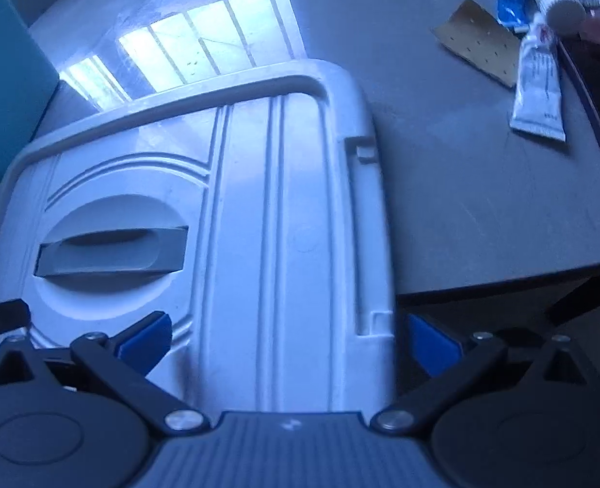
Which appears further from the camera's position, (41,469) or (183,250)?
(183,250)

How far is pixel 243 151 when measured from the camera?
7.40 inches

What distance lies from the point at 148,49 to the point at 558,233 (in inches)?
14.00

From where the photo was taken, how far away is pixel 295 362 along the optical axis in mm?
139

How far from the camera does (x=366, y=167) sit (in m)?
0.163

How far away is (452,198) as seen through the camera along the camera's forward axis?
16.4 cm

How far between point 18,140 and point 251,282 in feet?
0.992

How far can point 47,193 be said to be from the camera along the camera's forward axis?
0.222 m

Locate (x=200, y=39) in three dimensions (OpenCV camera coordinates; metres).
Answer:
(-0.086, -0.176, 0.268)

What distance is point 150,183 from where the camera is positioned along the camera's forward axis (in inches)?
7.73

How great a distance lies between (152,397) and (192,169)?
151 millimetres

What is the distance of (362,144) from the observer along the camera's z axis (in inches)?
6.54

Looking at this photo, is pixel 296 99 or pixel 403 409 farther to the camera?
pixel 296 99

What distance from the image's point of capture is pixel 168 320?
0.399 feet

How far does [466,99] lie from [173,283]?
18.9cm

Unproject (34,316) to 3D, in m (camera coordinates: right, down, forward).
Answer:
(-0.166, 0.048, 0.179)

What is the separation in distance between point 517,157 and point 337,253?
0.365ft

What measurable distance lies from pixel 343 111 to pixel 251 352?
4.84 inches

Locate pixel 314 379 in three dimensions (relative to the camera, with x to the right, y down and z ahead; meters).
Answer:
(0.006, 0.053, 0.134)

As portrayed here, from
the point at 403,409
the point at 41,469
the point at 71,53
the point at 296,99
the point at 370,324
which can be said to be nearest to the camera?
the point at 41,469

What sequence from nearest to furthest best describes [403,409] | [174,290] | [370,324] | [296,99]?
[403,409]
[370,324]
[174,290]
[296,99]

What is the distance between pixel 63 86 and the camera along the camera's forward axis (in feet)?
1.017

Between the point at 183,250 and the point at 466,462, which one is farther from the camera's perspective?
the point at 183,250
